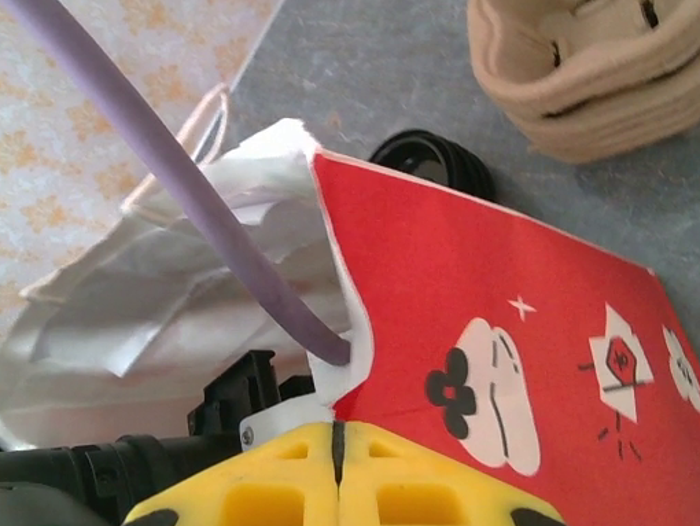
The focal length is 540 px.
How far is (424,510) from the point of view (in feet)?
0.237

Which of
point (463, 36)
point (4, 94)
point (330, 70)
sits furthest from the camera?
point (4, 94)

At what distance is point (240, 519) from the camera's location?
7.2 centimetres

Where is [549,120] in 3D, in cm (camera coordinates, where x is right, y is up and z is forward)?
(9.7, 7.0, 26.0)

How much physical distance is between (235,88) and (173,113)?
0.118 metres

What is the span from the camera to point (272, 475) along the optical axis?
0.236 ft

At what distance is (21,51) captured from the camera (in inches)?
21.33

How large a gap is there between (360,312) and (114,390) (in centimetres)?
14.5

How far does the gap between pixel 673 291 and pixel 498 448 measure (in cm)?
22.2

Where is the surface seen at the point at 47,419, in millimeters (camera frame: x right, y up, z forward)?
(-117, -60, 205)

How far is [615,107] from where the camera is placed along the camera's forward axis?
24.3 centimetres

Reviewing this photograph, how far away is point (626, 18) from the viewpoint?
260mm

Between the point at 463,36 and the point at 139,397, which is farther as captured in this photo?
the point at 463,36

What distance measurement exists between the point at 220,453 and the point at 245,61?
0.538m

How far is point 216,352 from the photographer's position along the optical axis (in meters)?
0.206

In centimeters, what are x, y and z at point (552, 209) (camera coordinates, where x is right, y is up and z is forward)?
(13.0, 3.5, 34.6)

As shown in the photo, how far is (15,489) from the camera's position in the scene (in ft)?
0.418

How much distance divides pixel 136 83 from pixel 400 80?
0.352 m

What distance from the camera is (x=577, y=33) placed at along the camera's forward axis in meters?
0.277

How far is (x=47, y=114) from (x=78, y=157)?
65mm

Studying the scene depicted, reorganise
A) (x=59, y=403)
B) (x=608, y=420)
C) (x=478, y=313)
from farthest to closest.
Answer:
(x=59, y=403)
(x=608, y=420)
(x=478, y=313)

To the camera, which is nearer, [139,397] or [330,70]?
[139,397]

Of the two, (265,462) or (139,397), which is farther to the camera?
(139,397)
